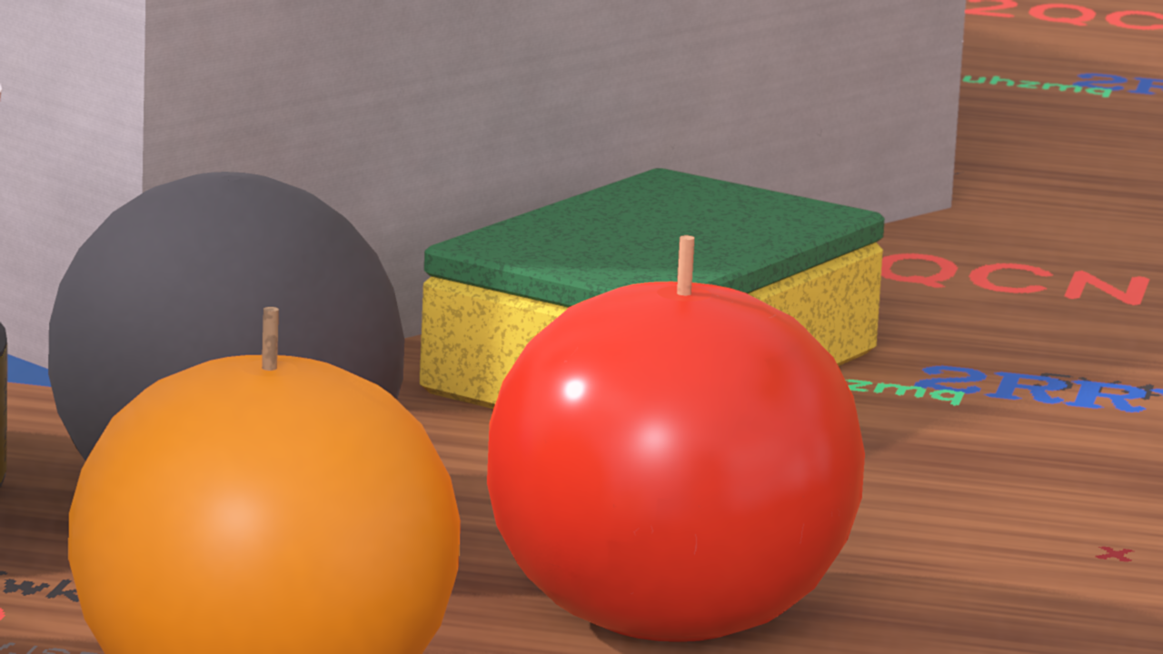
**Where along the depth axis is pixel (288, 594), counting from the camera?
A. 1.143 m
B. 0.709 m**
B.

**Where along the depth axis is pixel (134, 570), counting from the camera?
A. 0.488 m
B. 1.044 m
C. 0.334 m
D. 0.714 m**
D.

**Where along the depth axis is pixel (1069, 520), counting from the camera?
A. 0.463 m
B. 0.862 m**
B.

